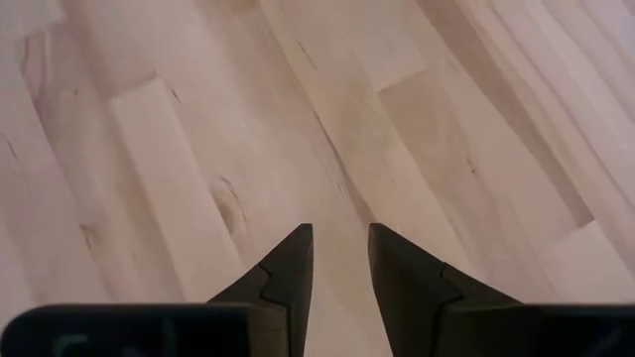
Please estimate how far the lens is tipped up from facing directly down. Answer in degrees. 10
